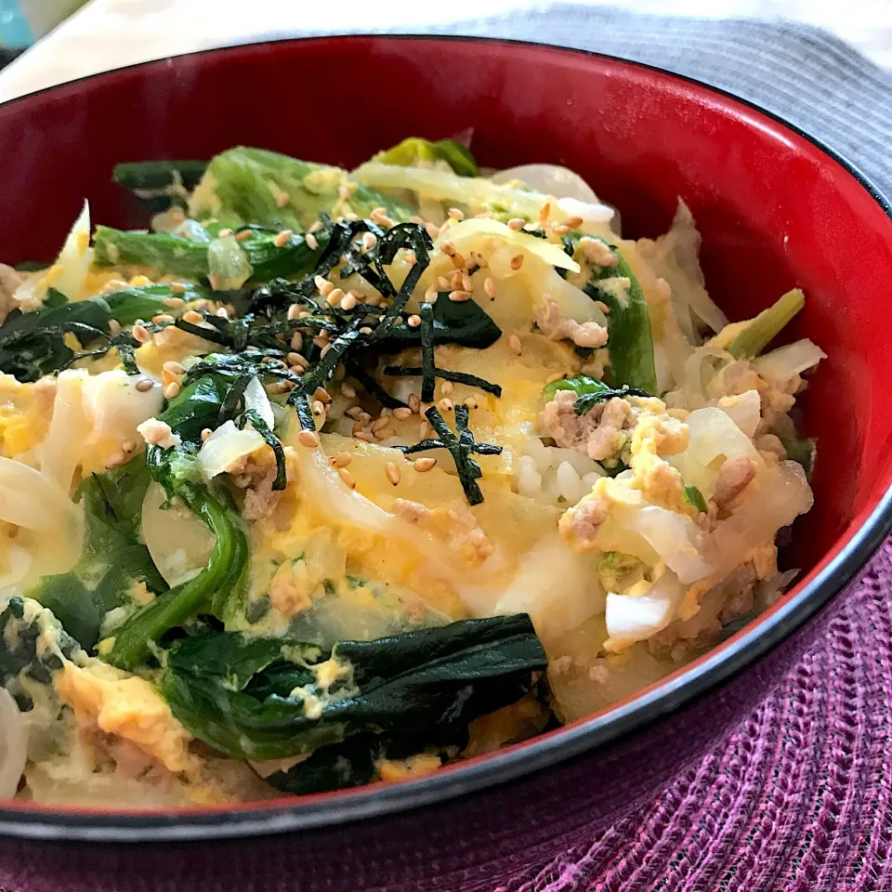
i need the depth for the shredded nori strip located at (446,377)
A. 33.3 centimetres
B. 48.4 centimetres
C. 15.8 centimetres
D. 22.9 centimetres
D.

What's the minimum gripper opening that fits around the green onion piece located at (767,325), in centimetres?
0.5 centimetres

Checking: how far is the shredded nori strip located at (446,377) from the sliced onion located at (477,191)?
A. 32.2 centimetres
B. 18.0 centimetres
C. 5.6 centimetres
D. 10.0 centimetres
C.

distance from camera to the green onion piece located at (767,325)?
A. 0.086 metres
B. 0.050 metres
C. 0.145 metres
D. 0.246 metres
D.

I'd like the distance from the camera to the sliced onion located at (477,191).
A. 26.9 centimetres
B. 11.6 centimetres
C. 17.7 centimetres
A.

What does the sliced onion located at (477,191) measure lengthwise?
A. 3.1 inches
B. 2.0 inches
B.

